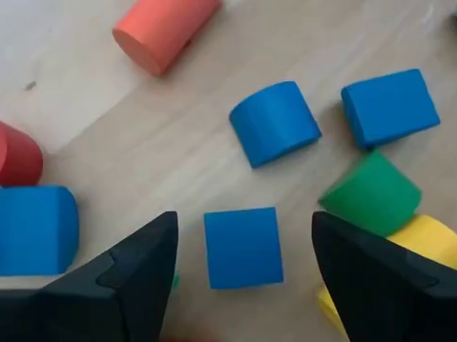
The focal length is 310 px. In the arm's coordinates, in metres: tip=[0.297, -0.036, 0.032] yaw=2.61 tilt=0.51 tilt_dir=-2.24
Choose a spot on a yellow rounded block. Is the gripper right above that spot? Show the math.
Yellow rounded block: pixel (426, 245)
Going straight down, the gripper lands at: (235, 226)
Error right in the picture ≈ 0.081 m
Error up in the picture ≈ -0.008 m
Picture right, in the arm's axes = (cos(yaw), sin(yaw)) = (cos(2.61), sin(2.61)) = (-0.862, 0.507)
Picture up, in the arm's axes = (-sin(yaw), cos(yaw)) = (-0.507, -0.862)
Move = error right × picture right + error up × picture up = 0.081 × (-0.862, 0.507) + (-0.008) × (-0.507, -0.862) = (-0.066, 0.048) m
Target = tip + move = (0.297, -0.036) + (-0.066, 0.048) = (0.231, 0.012) m
Length of the move = √((-0.066)² + 0.048²) = 0.082 m
Lined up (within 0.02 m)? 0.082 ≥ 0.02, so no
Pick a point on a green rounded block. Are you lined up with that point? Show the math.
Green rounded block: pixel (373, 191)
Going straight down, the gripper lands at: (235, 226)
Error right in the picture ≈ 0.064 m
Error up in the picture ≈ 0.016 m
Picture right, in the arm's axes = (cos(yaw), sin(yaw)) = (cos(2.61), sin(2.61)) = (-0.862, 0.507)
Picture up, in the arm's axes = (-sin(yaw), cos(yaw)) = (-0.507, -0.862)
Move = error right × picture right + error up × picture up = 0.064 × (-0.862, 0.507) + 0.016 × (-0.507, -0.862) = (-0.063, 0.019) m
Target = tip + move = (0.297, -0.036) + (-0.063, 0.019) = (0.234, -0.017) m
Length of the move = √((-0.063)² + 0.019²) = 0.066 m
Lined up (within 0.02 m)? 0.066 ≥ 0.02, so no
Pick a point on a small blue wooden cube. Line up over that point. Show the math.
Small blue wooden cube: pixel (241, 247)
Going straight down, the gripper lands at: (235, 226)
Error right in the picture ≈ 0.002 m
Error up in the picture ≈ -0.008 m
Picture right, in the arm's axes = (cos(yaw), sin(yaw)) = (cos(2.61), sin(2.61)) = (-0.862, 0.507)
Picture up, in the arm's axes = (-sin(yaw), cos(yaw)) = (-0.507, -0.862)
Move = error right × picture right + error up × picture up = 0.002 × (-0.862, 0.507) + (-0.008) × (-0.507, -0.862) = (0.002, 0.008) m
Target = tip + move = (0.297, -0.036) + (0.002, 0.008) = (0.299, -0.028) m
Length of the move = √(0.002² + 0.008²) = 0.008 m
Lined up before the move (within 0.02 m)? 0.008 < 0.02, so yes
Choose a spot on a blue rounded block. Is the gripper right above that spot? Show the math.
Blue rounded block: pixel (276, 121)
Going straight down, the gripper lands at: (235, 226)
Error right in the picture ≈ 0.020 m
Error up in the picture ≈ 0.048 m
Picture right, in the arm's axes = (cos(yaw), sin(yaw)) = (cos(2.61), sin(2.61)) = (-0.862, 0.507)
Picture up, in the arm's axes = (-sin(yaw), cos(yaw)) = (-0.507, -0.862)
Move = error right × picture right + error up × picture up = 0.020 × (-0.862, 0.507) + 0.048 × (-0.507, -0.862) = (-0.042, -0.031) m
Target = tip + move = (0.297, -0.036) + (-0.042, -0.031) = (0.255, -0.067) m
Length of the move = √((-0.042)² + (-0.031)²) = 0.052 m
Lined up (within 0.02 m)? 0.052 ≥ 0.02, so no
